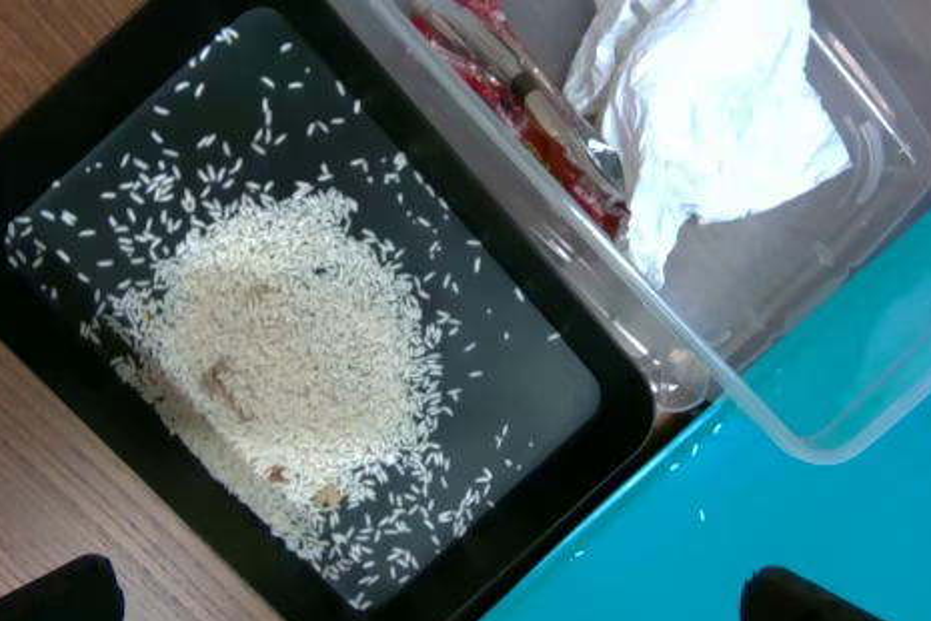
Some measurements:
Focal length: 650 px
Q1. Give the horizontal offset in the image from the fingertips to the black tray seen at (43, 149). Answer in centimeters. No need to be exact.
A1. 16 centimeters left, more or less.

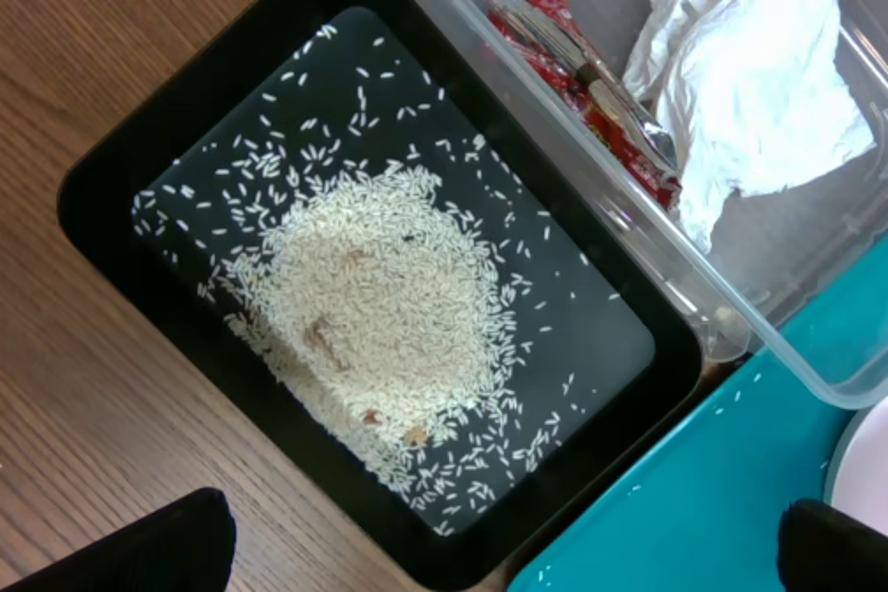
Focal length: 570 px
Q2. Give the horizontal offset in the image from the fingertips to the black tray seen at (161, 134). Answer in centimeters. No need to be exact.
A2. 17 centimeters left, more or less.

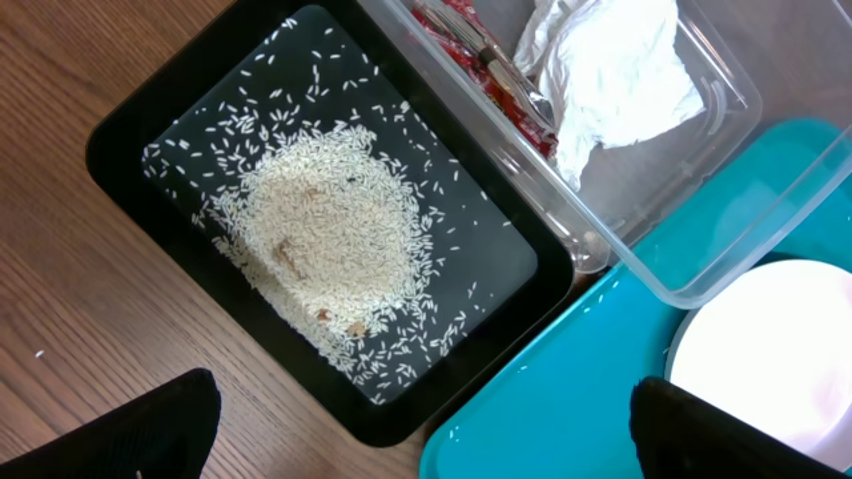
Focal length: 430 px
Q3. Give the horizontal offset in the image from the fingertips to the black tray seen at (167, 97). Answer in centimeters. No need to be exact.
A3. 16 centimeters left, more or less.

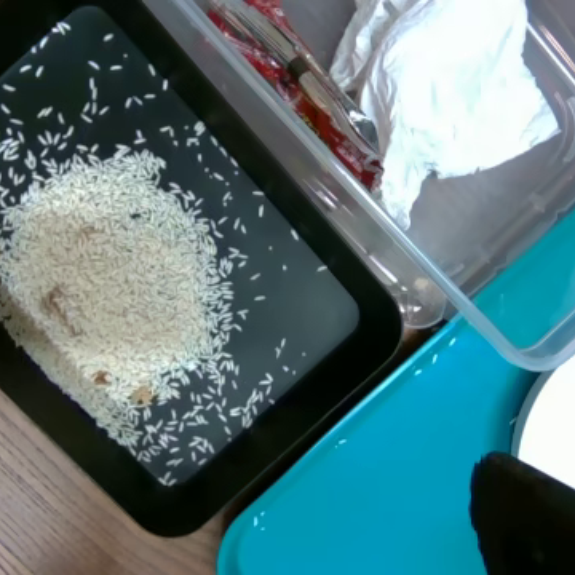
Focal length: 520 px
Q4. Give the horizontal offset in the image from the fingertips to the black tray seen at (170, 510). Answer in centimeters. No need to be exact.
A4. 3 centimeters left, more or less.

